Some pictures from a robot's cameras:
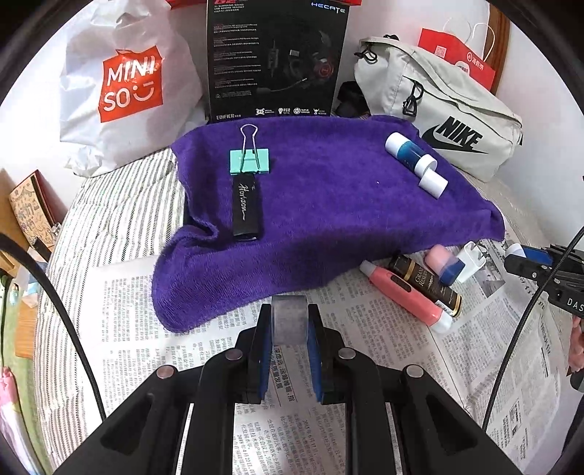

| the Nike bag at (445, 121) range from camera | 10.1 inches |
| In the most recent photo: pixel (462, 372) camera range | 4.7 inches |
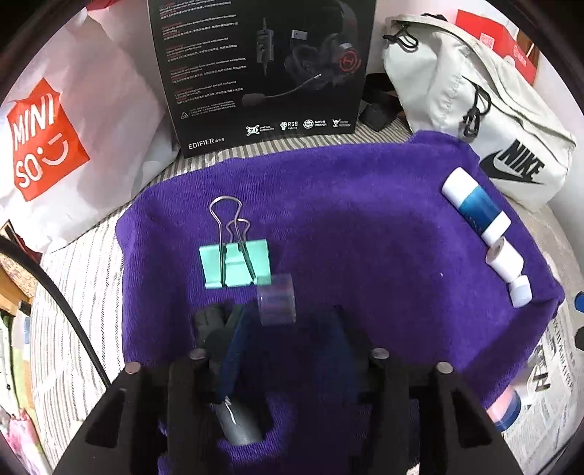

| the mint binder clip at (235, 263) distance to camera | 5.1 inches |
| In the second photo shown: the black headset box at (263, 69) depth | 6.2 inches |
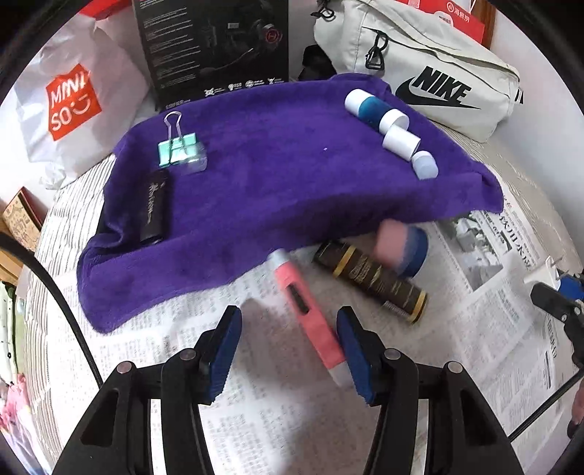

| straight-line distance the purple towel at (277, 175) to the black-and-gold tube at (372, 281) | 4.4 inches |
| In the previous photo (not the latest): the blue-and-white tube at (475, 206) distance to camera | 5.8 inches |
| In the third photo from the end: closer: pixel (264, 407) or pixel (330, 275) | Pixel (264, 407) |
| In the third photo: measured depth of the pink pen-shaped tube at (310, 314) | 4.6 inches |
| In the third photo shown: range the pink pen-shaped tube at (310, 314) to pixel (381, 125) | 8.1 inches |
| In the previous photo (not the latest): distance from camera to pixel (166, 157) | 7.8 inches |
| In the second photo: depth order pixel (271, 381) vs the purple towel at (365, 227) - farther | The purple towel at (365, 227) |
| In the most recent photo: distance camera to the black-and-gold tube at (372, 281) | 5.0 inches |
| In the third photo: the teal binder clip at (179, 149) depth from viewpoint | 7.4 inches |
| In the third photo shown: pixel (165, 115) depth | 7.9 inches |
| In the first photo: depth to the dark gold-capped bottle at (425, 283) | 6.2 inches |
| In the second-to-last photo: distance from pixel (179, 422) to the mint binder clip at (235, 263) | 3.8 inches |
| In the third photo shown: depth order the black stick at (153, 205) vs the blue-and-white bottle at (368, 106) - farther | The blue-and-white bottle |
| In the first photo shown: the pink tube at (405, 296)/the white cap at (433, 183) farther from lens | The white cap |
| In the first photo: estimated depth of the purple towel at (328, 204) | 8.1 inches |
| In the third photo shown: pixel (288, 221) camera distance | 4.8 inches |
